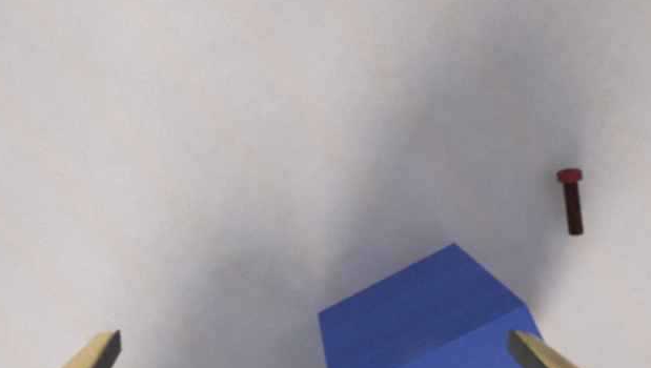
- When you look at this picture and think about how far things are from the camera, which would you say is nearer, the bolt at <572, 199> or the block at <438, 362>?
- The block.
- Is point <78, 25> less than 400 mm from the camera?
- Yes.
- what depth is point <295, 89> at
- 176 mm.
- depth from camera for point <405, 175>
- 185 mm.
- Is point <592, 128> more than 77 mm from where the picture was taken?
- Yes.
